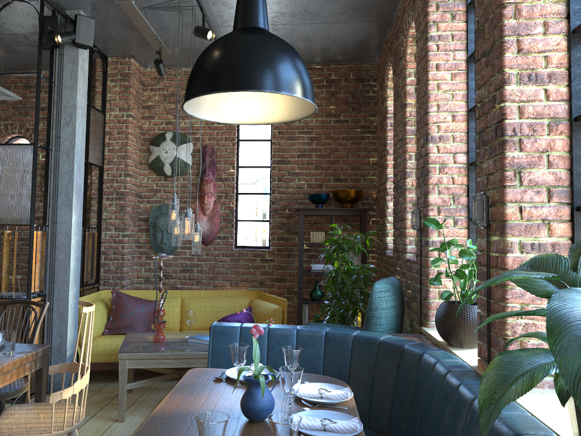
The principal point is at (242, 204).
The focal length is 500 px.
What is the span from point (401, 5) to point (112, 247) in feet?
12.1

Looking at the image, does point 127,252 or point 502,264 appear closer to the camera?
point 502,264

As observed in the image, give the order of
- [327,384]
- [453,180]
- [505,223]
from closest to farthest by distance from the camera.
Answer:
[505,223]
[327,384]
[453,180]

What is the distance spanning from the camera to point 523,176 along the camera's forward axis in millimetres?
1932

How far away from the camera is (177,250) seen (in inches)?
225

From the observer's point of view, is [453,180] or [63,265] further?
[63,265]

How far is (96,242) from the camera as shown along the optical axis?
536 cm

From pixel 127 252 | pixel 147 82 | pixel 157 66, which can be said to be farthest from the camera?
pixel 147 82

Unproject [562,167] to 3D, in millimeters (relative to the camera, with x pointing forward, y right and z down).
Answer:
(1917, 1224, -145)

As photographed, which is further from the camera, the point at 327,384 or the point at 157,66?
the point at 157,66

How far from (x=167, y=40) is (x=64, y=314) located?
111 inches

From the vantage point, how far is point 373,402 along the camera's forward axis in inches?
105

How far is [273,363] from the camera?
2.94m

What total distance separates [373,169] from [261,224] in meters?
1.39

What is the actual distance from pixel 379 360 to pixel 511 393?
5.06ft

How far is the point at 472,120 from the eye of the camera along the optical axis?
10.3 ft

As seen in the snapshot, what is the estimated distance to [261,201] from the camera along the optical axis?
5.75m

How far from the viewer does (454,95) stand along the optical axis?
316 cm

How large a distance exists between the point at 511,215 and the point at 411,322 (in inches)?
72.2

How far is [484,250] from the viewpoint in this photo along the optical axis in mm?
2126

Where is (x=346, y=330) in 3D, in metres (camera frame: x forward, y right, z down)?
(2.97, 0.62, 0.74)

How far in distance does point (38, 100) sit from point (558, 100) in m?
3.68

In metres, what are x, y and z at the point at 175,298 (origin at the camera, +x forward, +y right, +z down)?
(5.33, -0.72, 1.00)
